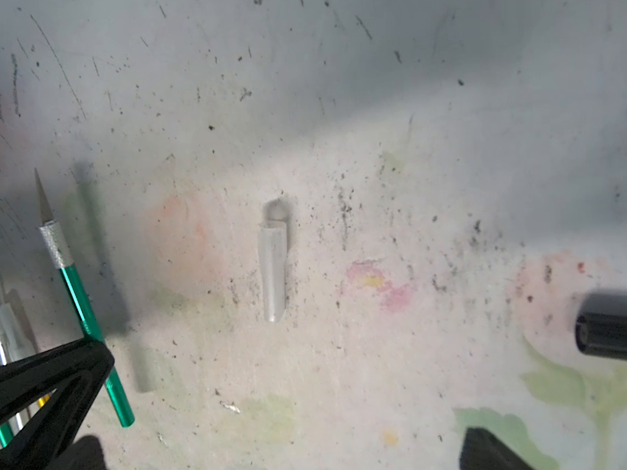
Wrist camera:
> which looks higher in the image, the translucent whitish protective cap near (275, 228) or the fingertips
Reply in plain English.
The translucent whitish protective cap near (275, 228) is higher in the image.
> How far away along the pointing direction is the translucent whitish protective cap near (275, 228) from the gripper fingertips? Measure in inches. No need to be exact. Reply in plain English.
Roughly 3in.
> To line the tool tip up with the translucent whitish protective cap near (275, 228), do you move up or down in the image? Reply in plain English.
Go up to aim at the translucent whitish protective cap near (275, 228).
